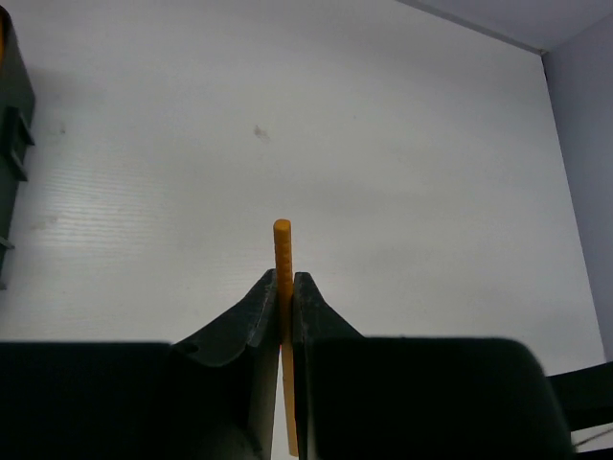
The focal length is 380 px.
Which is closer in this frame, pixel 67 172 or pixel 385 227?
pixel 67 172

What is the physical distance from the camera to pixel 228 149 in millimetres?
402

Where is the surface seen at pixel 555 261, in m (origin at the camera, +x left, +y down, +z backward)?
(-0.426, 0.043, -0.625)

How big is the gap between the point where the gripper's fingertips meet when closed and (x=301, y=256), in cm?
26.6

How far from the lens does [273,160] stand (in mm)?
424

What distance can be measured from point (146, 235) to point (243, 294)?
110mm

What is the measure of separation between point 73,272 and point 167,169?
0.13 meters

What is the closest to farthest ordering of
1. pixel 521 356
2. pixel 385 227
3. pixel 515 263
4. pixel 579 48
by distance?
pixel 521 356 → pixel 385 227 → pixel 515 263 → pixel 579 48

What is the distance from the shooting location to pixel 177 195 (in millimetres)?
369

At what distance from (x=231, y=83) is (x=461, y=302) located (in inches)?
15.97

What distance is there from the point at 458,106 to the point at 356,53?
0.19 metres

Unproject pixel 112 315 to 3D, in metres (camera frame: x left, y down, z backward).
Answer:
(0.165, 0.070, -0.323)

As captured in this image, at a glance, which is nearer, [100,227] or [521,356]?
[521,356]

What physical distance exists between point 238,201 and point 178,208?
61 mm

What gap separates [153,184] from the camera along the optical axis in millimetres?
360

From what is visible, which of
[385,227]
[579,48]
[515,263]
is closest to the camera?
[385,227]

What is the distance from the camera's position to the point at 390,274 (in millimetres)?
465

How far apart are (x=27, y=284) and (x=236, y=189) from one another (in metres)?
0.20

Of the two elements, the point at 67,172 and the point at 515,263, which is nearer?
the point at 67,172

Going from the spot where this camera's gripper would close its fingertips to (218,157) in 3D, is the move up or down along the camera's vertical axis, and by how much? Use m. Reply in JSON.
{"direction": "up", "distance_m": 0.099}

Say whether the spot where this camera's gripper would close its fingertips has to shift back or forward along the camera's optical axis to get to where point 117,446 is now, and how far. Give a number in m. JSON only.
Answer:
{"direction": "back", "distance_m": 0.116}

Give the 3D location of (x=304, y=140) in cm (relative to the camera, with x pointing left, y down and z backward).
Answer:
(-0.2, -11.4, -44.8)

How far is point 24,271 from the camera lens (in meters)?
0.30

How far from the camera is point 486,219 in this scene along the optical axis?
56.7cm

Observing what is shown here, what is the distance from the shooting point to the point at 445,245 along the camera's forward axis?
51.7 cm

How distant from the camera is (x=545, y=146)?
2.239 ft

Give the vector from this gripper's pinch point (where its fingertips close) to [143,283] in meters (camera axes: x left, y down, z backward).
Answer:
(0.140, 0.026, -0.190)
